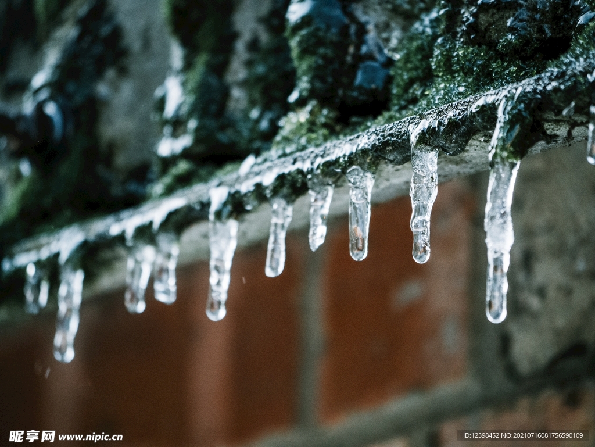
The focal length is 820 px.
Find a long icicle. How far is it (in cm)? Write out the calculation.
Position in the image: (499, 214)
Edge pixels: (494, 321), (505, 98)
Size in pixels = √((505 - 494)² + (321 - 98)²) = 223 px
Actual size ≈ 10.0 cm
Distance = focal length · actual size / size in pixels = 820 · 10.0 / 223 = 36.8 cm
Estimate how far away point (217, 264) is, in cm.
49.0
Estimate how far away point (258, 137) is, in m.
0.488
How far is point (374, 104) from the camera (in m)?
0.430
